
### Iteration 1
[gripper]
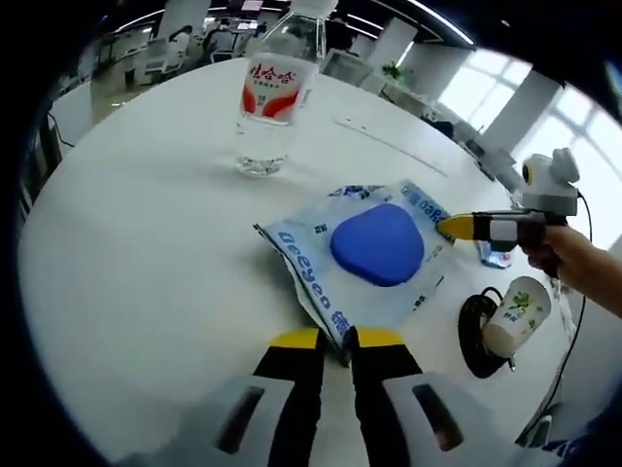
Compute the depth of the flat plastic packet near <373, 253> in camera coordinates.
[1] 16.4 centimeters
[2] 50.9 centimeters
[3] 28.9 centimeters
[1] 16.4 centimeters
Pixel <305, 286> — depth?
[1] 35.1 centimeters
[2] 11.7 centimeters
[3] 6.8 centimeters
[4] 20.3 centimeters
[2] 11.7 centimeters

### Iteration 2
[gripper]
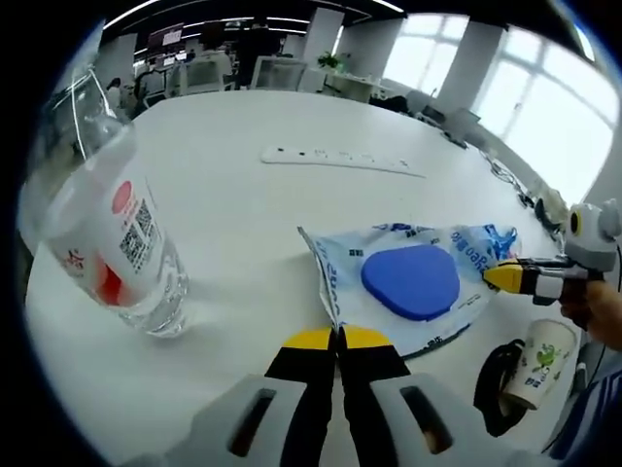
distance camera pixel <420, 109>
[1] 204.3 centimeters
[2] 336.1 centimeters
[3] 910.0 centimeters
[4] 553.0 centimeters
[1] 204.3 centimeters
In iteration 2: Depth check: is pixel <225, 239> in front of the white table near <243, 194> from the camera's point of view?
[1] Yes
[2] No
[1] Yes
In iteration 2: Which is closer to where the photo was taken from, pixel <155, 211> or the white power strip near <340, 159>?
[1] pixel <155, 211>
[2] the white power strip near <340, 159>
[1] pixel <155, 211>
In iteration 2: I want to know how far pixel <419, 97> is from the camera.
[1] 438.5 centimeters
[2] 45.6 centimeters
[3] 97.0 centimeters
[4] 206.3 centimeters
[4] 206.3 centimeters
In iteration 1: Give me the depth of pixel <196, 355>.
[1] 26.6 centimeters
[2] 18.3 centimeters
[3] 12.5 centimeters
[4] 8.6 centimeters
[4] 8.6 centimeters
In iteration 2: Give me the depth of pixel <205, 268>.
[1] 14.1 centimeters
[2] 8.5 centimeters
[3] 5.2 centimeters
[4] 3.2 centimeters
[1] 14.1 centimeters
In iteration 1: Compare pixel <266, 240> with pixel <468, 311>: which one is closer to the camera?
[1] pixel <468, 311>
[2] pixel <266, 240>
[2] pixel <266, 240>
